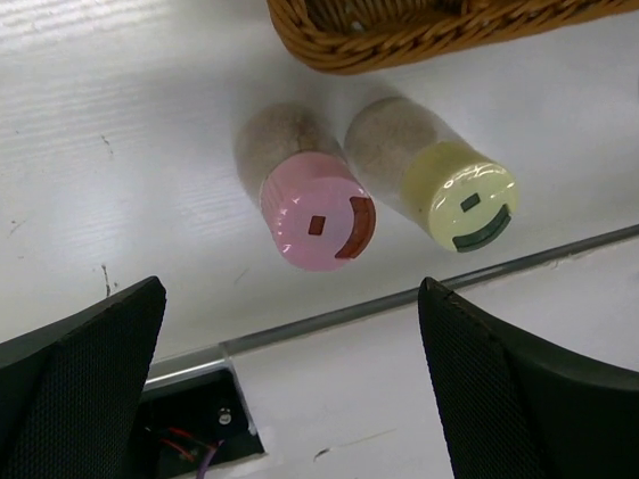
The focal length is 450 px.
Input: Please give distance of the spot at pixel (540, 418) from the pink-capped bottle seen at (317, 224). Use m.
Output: 0.13
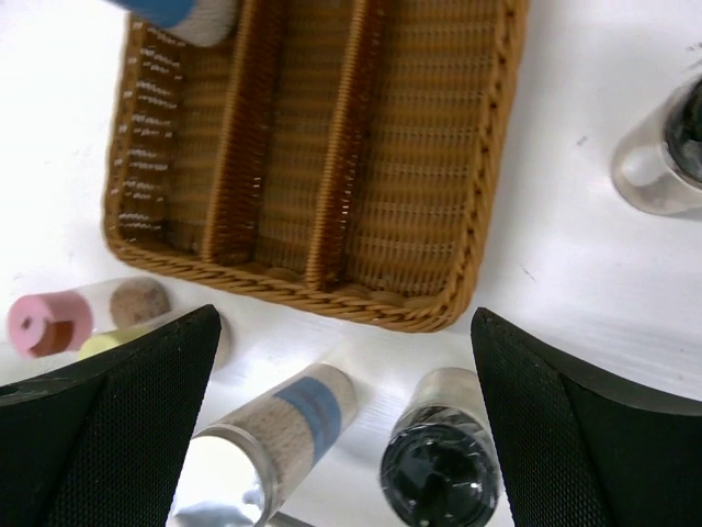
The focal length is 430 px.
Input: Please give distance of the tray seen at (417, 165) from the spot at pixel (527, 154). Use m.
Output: 0.08
